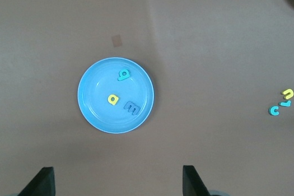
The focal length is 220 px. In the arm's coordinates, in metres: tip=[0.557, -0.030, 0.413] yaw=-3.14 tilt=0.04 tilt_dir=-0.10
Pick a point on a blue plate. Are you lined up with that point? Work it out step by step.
Blue plate: pixel (93, 88)
Where the gripper would land: (135, 98)
Error right in the picture ≈ -0.109 m
Error up in the picture ≈ 0.028 m
Picture right, in the arm's axes = (cos(yaw), sin(yaw)) = (cos(-3.14), sin(-3.14)) = (-1.000, -0.002)
Picture up, in the arm's axes = (-sin(yaw), cos(yaw)) = (0.002, -1.000)
Move = error right · picture right + error up · picture up = -0.109 · (-1.000, -0.002) + 0.028 · (0.002, -1.000) = (0.109, -0.028) m
Target = tip + move = (0.557, -0.030) + (0.109, -0.028) = (0.666, -0.058) m
Length of the move = √(0.109² + (-0.028)²) = 0.113 m
Lined up (within 0.02 m)? 0.113 ≥ 0.02, so no
